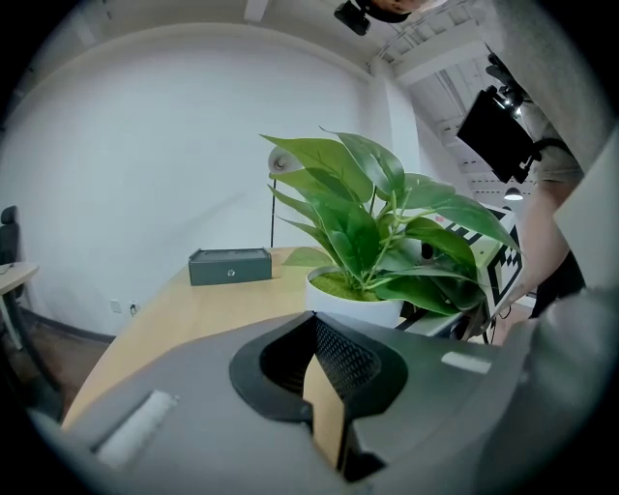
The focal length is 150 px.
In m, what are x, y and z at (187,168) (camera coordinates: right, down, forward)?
(-0.677, -0.415, 0.602)

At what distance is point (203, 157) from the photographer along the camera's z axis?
0.632 meters

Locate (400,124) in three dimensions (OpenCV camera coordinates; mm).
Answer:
(830, -1118, 997)

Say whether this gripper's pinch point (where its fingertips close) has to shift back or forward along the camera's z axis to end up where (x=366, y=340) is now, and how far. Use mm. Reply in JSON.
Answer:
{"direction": "back", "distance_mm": 44}

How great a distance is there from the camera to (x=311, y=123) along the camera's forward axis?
2.856 ft

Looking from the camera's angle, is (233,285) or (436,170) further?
(436,170)

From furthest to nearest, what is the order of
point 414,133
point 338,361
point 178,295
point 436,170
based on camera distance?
point 436,170 > point 414,133 > point 178,295 > point 338,361

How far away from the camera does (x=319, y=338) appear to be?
3.71 inches

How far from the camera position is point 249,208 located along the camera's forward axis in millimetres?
802

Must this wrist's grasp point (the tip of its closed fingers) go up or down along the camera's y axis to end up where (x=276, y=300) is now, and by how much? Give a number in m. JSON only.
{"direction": "down", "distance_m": 0.074}

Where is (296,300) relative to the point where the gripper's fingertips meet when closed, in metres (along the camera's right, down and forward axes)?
(-0.042, 0.076, 0.215)

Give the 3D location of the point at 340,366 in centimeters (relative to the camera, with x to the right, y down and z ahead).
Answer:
(1.8, 7.6, 7.4)

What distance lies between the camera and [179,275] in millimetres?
380

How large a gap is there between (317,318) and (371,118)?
1701 mm

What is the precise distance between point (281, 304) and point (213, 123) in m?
1.022

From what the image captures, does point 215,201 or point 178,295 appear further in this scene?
point 215,201

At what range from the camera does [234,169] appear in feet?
2.386

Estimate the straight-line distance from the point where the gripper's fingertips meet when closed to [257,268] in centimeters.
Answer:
34.0

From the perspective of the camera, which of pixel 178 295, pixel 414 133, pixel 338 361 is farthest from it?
pixel 414 133

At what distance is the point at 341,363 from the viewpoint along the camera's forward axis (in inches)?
2.90

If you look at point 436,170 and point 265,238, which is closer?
point 265,238

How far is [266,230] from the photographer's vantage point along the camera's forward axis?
2.853ft

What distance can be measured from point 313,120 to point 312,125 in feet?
0.149

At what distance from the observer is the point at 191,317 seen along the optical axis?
0.213 m

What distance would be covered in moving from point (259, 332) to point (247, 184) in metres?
0.876

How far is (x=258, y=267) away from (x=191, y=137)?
862 mm

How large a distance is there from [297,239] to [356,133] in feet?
3.399
